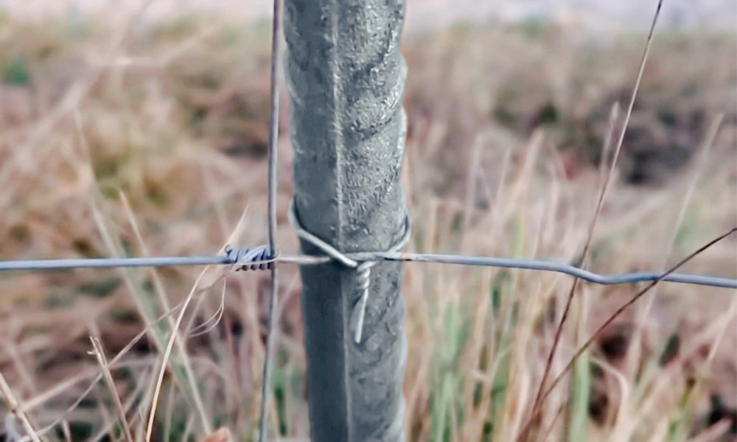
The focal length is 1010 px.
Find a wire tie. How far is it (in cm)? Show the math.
Location: (351, 264)
Endpoints: (292, 197), (362, 334)
Size in the image = √((362 - 292)² + (334 - 197)²) = 154 px
Real size ≈ 4.3 cm
Distance = focal length · real size / size in the image = 1010 · 4.3 / 154 = 28.2 cm
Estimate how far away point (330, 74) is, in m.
0.26
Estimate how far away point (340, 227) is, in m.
0.28
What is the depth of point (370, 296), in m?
0.29
